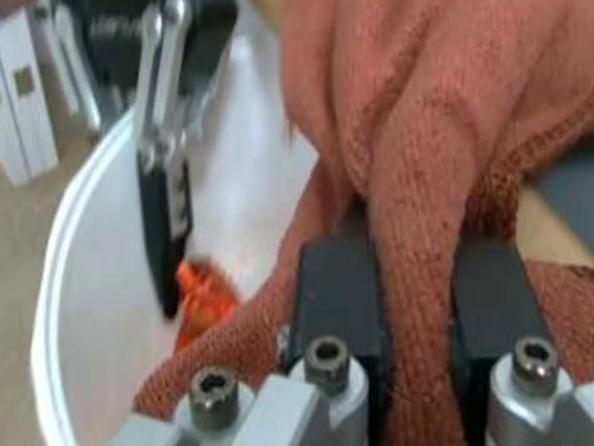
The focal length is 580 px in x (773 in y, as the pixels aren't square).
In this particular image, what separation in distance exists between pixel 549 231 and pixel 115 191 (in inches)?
7.04

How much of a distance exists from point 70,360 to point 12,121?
111.0cm

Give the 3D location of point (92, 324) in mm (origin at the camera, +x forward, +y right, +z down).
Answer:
(240, -81, 31)

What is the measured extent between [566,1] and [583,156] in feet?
0.220

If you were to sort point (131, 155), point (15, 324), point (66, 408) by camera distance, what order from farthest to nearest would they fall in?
point (15, 324), point (131, 155), point (66, 408)

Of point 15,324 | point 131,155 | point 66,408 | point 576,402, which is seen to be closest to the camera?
point 576,402

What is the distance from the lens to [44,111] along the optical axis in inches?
47.98

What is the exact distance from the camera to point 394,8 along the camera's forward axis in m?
0.137

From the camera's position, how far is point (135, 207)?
0.268 metres

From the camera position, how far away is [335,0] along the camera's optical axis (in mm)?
155

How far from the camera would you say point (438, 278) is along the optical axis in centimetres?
10.1

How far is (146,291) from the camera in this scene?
0.906 ft

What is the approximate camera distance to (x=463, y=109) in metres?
0.116

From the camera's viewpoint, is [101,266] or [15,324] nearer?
[101,266]

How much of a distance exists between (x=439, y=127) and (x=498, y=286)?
0.092ft

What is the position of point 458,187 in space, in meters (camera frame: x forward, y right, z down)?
(0.111, 0.032, -0.005)

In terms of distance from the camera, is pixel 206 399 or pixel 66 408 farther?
pixel 66 408

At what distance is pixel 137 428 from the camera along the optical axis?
0.081m

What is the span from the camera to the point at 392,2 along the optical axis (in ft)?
0.448

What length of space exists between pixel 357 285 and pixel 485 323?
23 millimetres

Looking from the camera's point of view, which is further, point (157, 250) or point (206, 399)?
point (157, 250)

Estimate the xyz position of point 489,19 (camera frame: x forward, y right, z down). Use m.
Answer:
(0.125, 0.043, -0.034)

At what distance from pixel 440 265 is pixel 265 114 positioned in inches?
8.39
